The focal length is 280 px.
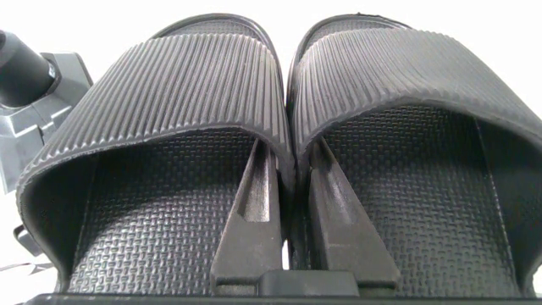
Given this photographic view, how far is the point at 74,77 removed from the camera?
0.372 metres

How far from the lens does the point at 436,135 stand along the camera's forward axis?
120 millimetres

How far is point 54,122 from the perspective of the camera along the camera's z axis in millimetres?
348

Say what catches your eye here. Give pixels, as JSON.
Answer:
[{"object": "black slippers", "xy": [196, 93]}]

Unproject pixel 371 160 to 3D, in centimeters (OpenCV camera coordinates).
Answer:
(4.2, 0.4, 11.5)

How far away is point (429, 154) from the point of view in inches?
4.66

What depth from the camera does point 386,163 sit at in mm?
114

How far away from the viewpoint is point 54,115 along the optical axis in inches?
13.84

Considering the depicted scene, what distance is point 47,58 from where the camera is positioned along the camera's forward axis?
14.49 inches

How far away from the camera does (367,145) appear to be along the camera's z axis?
11.8cm
